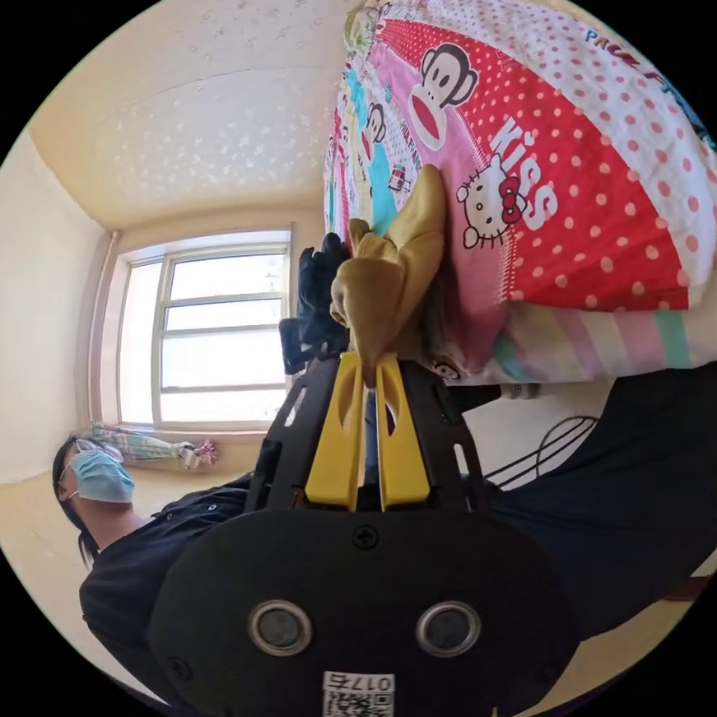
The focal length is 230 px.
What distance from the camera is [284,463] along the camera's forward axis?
67mm

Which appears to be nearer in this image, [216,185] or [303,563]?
[303,563]

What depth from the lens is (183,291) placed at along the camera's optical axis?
5.837 ft

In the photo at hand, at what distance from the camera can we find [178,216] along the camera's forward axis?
154.5 cm

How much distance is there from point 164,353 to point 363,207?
84.51 inches

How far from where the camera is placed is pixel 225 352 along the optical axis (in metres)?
1.793

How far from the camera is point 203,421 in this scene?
1.650 metres

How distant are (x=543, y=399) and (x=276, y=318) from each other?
1918mm

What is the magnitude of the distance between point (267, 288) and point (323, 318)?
1461 mm

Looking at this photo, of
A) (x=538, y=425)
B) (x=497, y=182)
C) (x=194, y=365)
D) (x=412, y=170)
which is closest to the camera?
(x=497, y=182)

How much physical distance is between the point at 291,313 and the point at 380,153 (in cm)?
141.7

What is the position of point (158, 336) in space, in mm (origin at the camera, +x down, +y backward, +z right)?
(-203, -1672, -1845)

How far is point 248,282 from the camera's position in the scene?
1.904 m

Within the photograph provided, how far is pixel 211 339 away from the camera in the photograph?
1784mm

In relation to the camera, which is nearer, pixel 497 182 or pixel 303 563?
pixel 303 563

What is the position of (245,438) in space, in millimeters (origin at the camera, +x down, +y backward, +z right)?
(597, -1574, -850)

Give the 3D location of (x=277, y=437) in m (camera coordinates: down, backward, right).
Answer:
(0.027, -0.075, -0.028)

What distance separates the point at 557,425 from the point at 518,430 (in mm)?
184

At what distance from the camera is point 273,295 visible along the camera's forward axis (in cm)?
190.0

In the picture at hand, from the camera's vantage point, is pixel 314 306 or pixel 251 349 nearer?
pixel 314 306

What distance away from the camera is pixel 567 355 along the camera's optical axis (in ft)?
0.402

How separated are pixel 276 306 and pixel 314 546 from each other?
6.783 feet

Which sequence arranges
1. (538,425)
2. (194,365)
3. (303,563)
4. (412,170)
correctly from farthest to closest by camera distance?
(194,365)
(538,425)
(412,170)
(303,563)
